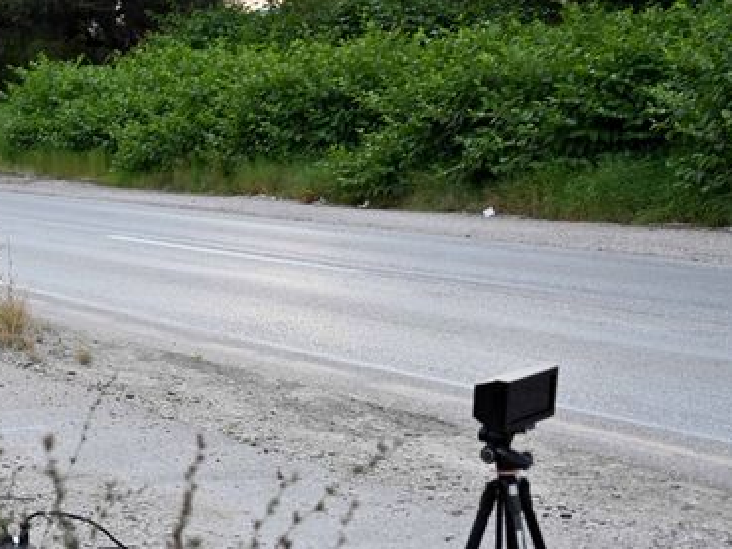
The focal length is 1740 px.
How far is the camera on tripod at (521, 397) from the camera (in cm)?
460.5
